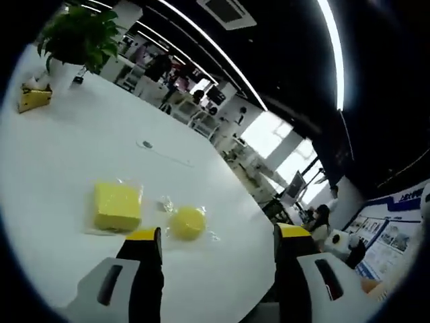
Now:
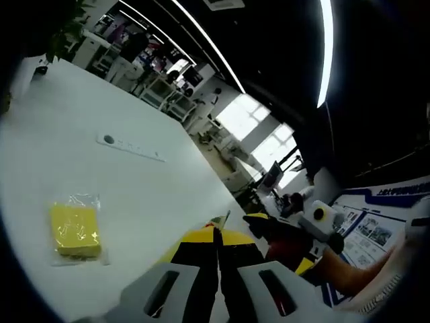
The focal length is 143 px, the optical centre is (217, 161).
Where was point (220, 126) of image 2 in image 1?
[244, 144]
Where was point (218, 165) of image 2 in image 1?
[244, 180]
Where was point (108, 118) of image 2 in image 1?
[143, 128]
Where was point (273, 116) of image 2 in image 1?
[295, 132]
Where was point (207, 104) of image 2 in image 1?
[231, 123]
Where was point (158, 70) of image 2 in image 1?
[182, 89]
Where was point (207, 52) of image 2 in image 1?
[227, 70]
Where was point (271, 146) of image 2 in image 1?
[295, 162]
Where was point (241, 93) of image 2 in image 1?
[263, 110]
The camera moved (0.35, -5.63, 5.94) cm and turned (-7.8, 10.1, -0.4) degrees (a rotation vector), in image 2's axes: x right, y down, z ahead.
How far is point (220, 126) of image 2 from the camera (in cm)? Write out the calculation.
Same point in image 1: (244, 144)
Lens distortion: small
With the camera's turn undone = (244, 144) rotated by (7.8, -10.1, 0.4) degrees = (219, 124)
Parallax in y = 124 - 126 = -2 px, too small to triangulate
Depth by eye ≈ 511.9 cm
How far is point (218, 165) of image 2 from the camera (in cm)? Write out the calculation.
Same point in image 1: (244, 180)
Lens distortion: small
With the camera's turn undone = (244, 180) rotated by (7.8, -10.1, 0.4) degrees = (218, 160)
Parallax in y = 160 - 165 = -5 px, too small to triangulate
Depth by eye ≈ 416.9 cm
